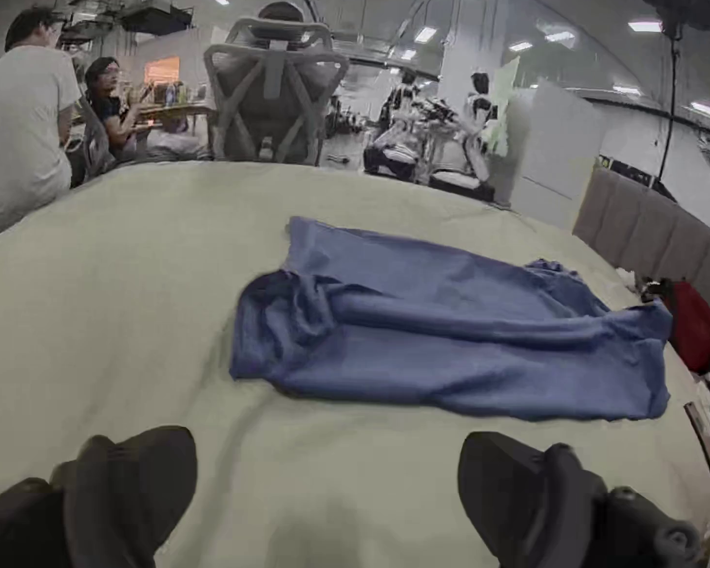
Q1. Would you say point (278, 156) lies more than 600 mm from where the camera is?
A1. yep

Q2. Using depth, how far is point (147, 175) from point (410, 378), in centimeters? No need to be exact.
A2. Approximately 94 cm.

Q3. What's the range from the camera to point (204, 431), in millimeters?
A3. Around 142 mm.

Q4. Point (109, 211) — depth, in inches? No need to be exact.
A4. It's about 17 in away.

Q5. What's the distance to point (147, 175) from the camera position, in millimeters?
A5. Looks like 676 mm.

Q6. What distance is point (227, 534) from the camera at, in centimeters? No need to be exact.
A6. Looks like 9 cm.

